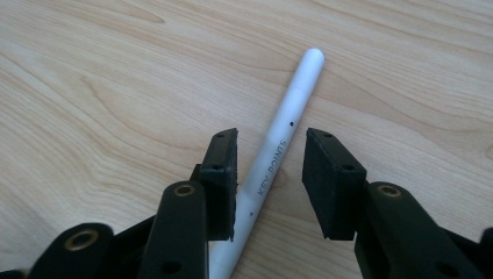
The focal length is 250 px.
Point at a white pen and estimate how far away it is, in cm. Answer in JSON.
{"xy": [224, 252], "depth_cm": 10.9}
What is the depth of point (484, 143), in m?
0.13
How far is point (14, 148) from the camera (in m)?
0.14
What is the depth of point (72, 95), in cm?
15.3
